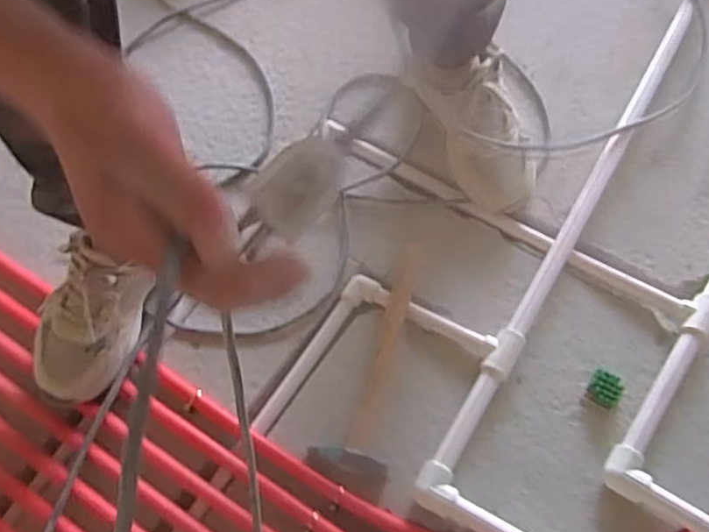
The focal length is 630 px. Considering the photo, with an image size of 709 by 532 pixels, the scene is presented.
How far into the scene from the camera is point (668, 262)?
0.848 meters

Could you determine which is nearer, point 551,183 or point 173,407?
point 173,407

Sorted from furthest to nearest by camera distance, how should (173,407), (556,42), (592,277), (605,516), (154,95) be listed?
(556,42) → (592,277) → (173,407) → (605,516) → (154,95)

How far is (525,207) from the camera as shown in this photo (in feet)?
2.950

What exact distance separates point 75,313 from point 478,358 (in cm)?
49.3

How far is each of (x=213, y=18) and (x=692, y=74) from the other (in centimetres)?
74.9

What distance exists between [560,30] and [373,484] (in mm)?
780

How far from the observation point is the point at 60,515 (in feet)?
2.281

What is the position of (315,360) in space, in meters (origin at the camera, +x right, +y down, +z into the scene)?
(-0.049, 0.127, 0.808)

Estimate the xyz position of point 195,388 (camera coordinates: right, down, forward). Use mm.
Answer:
(-197, 156, 772)

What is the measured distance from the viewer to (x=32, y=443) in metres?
0.770

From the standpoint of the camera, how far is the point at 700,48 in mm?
1003

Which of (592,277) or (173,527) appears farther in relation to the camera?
(592,277)

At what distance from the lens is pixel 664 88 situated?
97.4cm

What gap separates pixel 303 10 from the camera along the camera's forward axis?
42.42 inches

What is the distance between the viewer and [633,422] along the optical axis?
731mm

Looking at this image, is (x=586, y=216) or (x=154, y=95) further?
(x=586, y=216)

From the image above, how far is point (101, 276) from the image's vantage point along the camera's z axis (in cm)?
74.4

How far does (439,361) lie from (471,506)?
18.5 centimetres

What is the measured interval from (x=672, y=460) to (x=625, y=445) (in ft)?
0.199

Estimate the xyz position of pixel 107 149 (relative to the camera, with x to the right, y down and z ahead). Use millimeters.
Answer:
(-108, -49, 290)

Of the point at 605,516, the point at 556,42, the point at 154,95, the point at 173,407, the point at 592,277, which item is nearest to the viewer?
the point at 154,95

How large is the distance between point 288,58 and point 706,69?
64.4 centimetres
